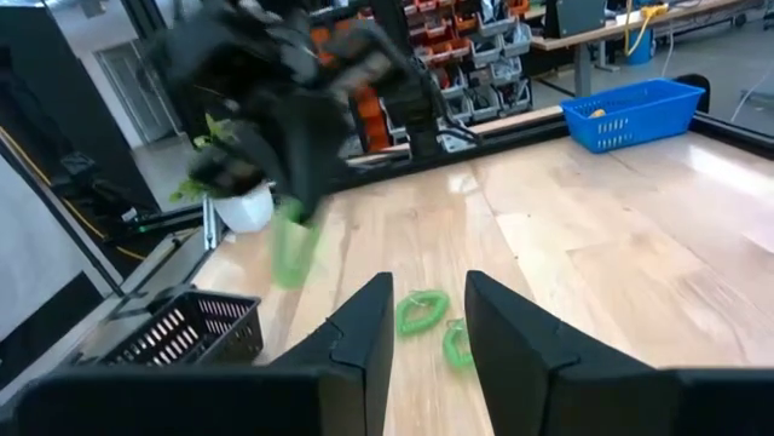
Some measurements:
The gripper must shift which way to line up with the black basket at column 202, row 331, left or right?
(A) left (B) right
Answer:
A
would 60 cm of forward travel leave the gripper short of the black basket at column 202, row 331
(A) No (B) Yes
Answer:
A
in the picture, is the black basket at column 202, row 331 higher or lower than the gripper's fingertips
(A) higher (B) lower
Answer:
B
